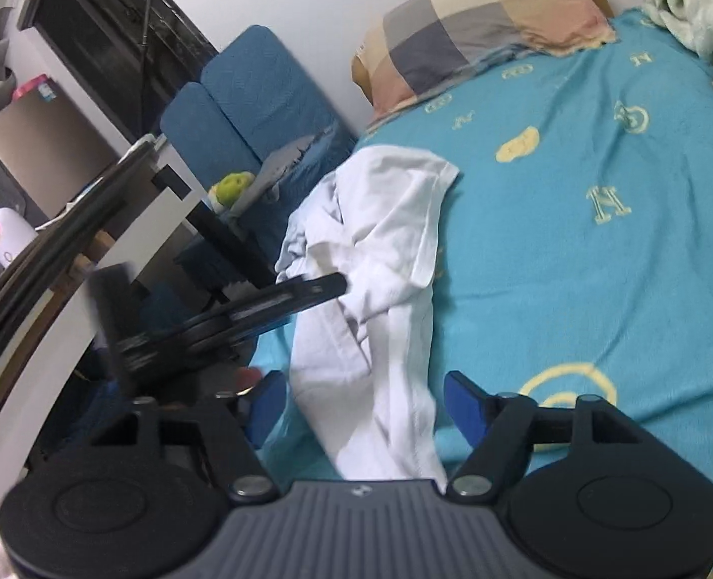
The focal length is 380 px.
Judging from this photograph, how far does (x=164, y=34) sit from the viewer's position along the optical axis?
4.018 feet

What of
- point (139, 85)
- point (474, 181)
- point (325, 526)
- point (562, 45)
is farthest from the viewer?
point (139, 85)

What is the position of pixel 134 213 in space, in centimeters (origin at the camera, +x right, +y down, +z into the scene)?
(-51.4, -17.7, 74.5)

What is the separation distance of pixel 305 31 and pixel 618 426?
1.367m

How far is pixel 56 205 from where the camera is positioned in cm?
139.9

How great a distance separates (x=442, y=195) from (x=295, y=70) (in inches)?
41.89

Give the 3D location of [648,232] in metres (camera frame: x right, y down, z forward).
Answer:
(0.240, -0.047, 0.237)

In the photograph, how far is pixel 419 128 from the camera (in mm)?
685

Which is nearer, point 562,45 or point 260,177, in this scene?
point 562,45

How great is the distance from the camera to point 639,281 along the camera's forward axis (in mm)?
218

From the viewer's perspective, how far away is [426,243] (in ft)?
1.140

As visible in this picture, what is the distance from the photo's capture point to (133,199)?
75.5cm

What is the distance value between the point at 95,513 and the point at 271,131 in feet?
4.746

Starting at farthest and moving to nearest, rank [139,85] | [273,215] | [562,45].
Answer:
[139,85], [273,215], [562,45]

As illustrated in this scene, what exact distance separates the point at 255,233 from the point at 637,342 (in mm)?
1091

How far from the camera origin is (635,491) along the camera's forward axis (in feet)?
0.140

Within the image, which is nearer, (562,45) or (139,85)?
(562,45)

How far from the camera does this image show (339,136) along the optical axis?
1134 mm

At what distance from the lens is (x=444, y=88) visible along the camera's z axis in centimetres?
74.7

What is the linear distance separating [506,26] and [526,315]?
742mm

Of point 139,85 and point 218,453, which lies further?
point 139,85

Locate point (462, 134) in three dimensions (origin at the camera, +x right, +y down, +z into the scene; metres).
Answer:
(0.169, -0.251, 0.552)

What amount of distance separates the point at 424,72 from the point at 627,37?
0.483 meters
